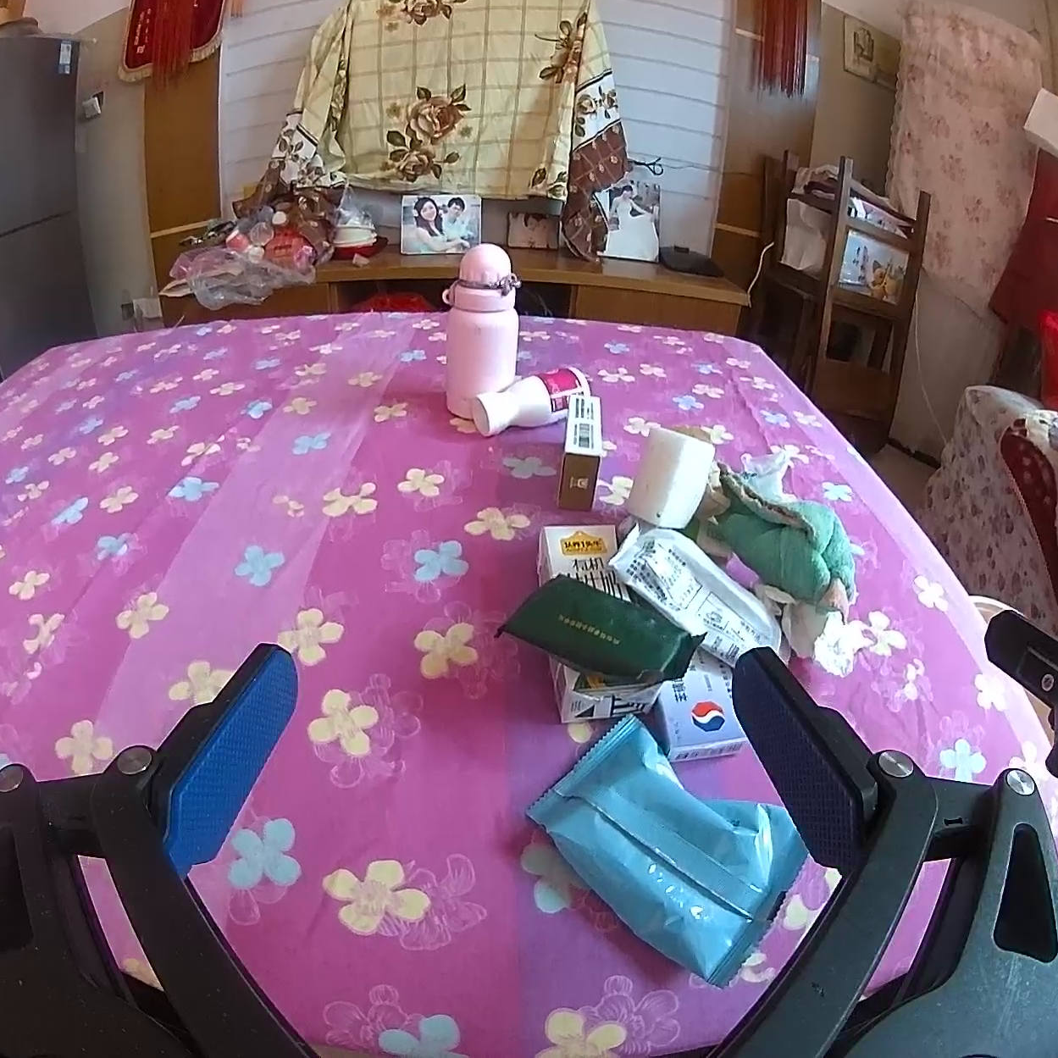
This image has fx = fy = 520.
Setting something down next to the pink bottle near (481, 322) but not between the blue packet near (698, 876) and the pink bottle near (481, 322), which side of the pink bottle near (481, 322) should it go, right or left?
left
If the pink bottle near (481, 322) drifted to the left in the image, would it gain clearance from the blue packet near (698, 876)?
yes
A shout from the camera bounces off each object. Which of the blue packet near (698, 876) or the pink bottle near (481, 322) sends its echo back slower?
the pink bottle
